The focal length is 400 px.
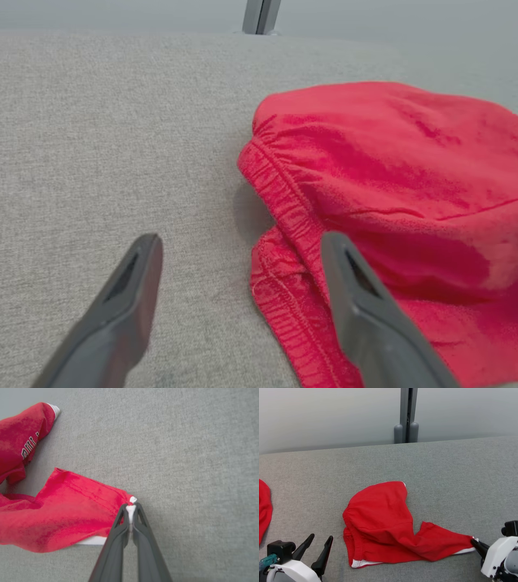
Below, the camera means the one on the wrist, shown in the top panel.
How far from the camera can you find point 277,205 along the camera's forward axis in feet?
0.610

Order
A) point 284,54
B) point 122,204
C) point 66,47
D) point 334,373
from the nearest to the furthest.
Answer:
point 334,373
point 122,204
point 66,47
point 284,54

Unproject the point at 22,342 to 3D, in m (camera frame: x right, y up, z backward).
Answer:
(-0.097, -0.061, -0.157)

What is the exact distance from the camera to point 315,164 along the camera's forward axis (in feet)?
0.630

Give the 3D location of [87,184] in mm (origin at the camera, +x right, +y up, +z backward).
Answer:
(-95, 5, -218)

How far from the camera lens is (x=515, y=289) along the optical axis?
19.3 centimetres

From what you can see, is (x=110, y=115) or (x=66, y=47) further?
(x=66, y=47)

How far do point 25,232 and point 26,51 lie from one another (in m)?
0.192

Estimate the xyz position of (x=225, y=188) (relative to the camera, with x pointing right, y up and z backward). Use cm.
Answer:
(-2.0, 0.3, -23.8)

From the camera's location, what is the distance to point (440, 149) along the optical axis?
203 mm

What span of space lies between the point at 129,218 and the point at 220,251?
0.051 m

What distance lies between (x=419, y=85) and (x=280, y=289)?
0.303 m

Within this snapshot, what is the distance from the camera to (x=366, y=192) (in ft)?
0.585

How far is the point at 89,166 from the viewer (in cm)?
22.8

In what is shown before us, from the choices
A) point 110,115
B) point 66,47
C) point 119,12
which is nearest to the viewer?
point 110,115

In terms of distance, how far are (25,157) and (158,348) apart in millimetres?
137

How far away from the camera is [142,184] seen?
0.743ft

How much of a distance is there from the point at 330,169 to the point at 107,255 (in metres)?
0.116

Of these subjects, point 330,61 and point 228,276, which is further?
point 330,61

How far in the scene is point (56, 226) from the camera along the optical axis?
0.644 feet

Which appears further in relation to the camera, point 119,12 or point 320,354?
point 119,12

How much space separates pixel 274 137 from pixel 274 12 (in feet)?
1.978

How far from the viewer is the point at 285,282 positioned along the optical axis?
18.5 centimetres
